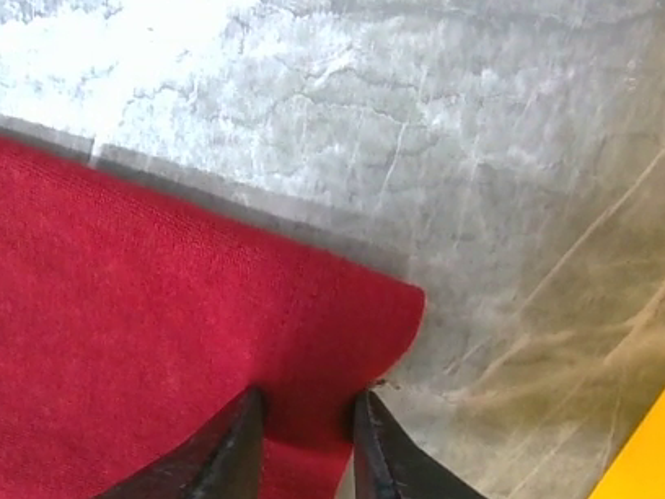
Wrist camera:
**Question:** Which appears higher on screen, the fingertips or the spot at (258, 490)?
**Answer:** The fingertips

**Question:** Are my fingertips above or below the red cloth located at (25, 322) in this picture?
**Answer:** Below

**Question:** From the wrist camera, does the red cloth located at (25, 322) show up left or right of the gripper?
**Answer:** Left

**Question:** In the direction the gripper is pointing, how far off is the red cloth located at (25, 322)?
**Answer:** 1.0 cm

